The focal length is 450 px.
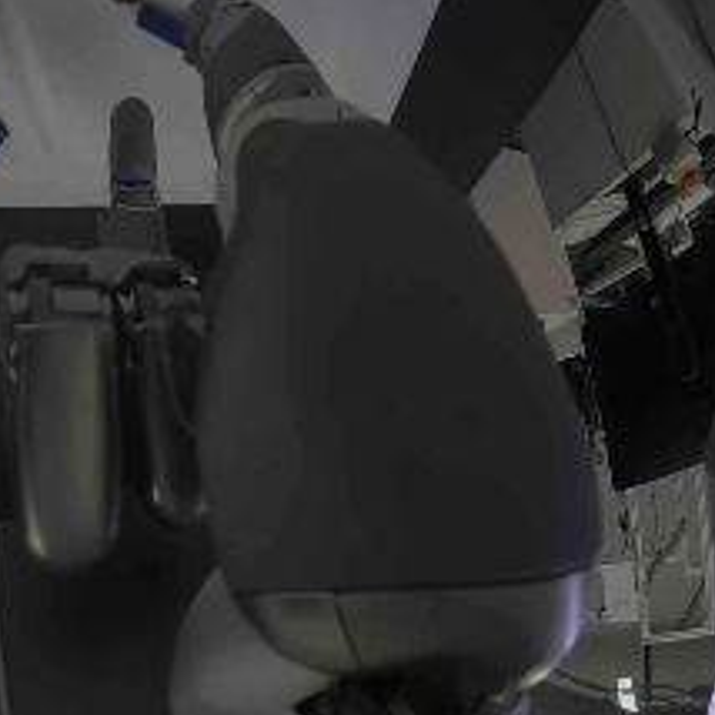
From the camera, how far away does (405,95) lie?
19.8 centimetres

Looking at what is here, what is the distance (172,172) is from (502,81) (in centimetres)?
17.4

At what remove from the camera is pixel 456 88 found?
20.2 cm

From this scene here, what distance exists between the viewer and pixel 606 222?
1008 millimetres

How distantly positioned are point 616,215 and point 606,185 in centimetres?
15.0

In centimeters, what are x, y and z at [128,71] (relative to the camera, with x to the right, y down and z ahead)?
(-8.5, -8.7, 13.9)

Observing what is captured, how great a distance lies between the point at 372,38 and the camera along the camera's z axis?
16.1cm

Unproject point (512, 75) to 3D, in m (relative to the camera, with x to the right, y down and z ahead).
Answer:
(0.083, -0.105, 0.204)

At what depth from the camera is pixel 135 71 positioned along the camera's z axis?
0.140m

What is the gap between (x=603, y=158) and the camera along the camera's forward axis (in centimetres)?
87.5

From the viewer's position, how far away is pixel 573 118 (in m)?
0.947

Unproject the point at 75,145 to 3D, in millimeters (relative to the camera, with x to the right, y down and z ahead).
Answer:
(-129, -75, 167)

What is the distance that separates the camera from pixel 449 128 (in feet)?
0.751

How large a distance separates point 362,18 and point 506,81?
9.1cm

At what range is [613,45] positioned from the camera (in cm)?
83.9
